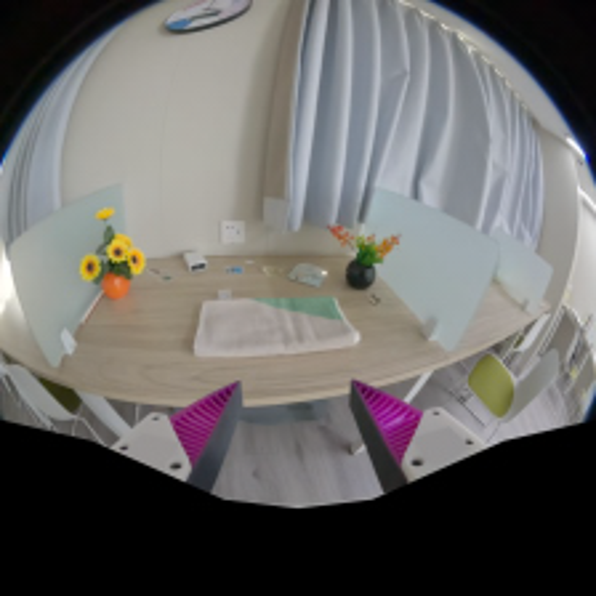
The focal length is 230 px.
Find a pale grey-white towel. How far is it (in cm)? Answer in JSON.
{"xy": [275, 325], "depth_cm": 53.1}
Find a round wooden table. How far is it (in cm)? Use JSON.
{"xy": [160, 341], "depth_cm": 45.5}
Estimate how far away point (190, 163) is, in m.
0.64
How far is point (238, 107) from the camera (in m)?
0.56
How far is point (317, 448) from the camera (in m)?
1.03
